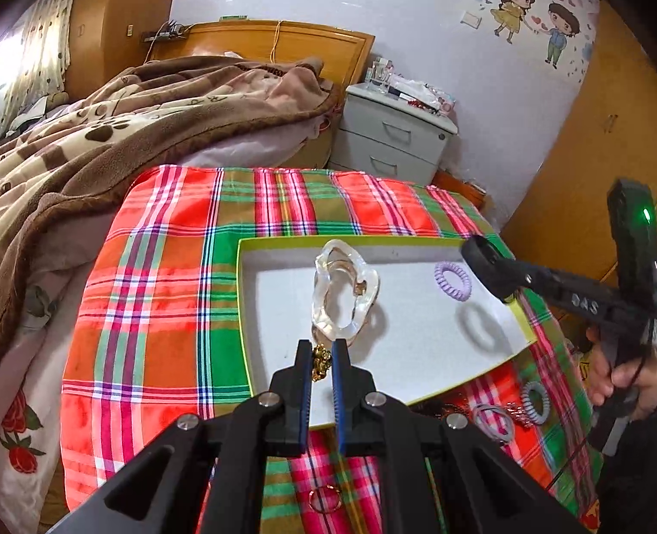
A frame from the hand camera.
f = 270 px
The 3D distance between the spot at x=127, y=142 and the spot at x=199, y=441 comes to 475 mm.
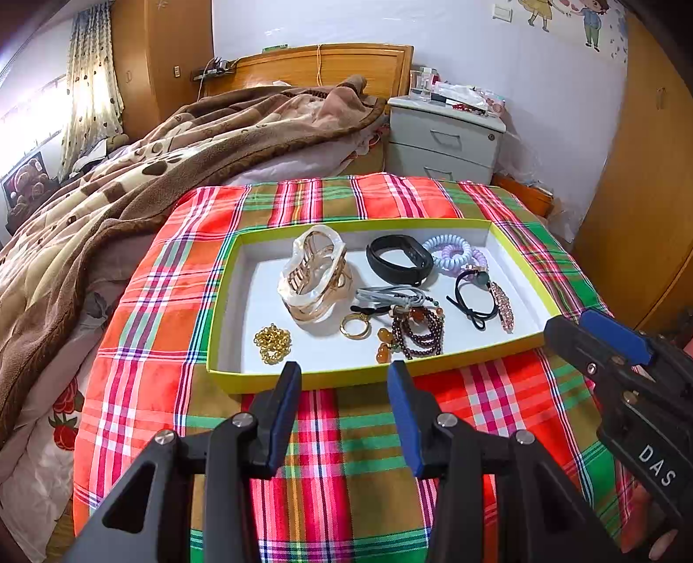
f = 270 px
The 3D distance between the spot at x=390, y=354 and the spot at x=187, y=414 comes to 158 mm.
